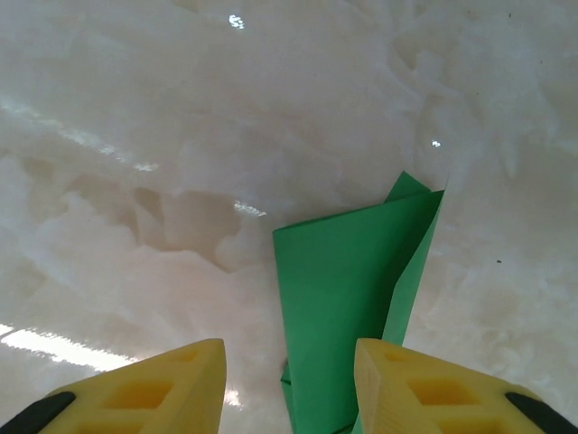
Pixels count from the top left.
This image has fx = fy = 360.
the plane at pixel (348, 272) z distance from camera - 15.0 centimetres
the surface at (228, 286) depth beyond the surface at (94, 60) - 2.3 centimetres
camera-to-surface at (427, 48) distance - 14.2 centimetres
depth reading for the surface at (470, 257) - 16.4 centimetres
